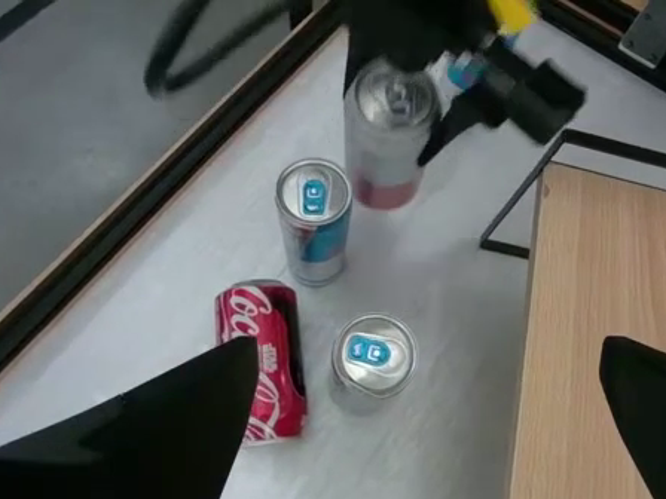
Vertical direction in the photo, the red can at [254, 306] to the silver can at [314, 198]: up.
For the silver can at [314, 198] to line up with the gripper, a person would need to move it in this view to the right.
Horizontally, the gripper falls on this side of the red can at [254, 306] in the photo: right
